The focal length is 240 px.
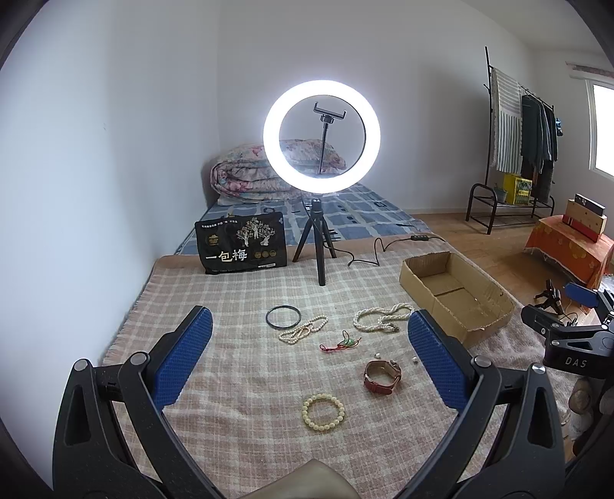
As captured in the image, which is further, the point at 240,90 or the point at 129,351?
the point at 240,90

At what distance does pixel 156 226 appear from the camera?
0.643 meters

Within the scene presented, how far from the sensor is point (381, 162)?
1.769 meters

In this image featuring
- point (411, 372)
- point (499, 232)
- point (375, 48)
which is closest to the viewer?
point (411, 372)

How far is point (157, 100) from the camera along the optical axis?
22.39 inches

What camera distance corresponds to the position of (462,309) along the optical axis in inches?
16.79

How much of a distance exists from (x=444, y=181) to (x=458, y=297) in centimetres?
183.8

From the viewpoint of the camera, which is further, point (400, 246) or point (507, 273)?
point (507, 273)

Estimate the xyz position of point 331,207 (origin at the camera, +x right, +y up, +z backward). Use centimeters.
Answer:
(11.9, 17.5, -117.2)

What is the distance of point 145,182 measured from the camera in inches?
22.28

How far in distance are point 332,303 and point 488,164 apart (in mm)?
1923

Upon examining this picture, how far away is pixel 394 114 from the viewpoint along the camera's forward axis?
5.252ft

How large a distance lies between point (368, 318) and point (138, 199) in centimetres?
66.1

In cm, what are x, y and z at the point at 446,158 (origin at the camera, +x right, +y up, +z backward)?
(126.9, 76.4, -179.3)

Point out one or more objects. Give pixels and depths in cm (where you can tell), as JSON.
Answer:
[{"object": "thin pearl strand", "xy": [303, 330]}, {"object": "red cord charm", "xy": [342, 342]}, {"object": "cream bead bracelet", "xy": [323, 410]}, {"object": "dark bangle", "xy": [283, 317]}, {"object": "red watch", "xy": [383, 376], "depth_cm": 31.7}]

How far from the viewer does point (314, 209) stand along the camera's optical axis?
0.564 metres

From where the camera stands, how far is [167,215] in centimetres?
73.2

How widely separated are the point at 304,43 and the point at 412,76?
2.968 ft
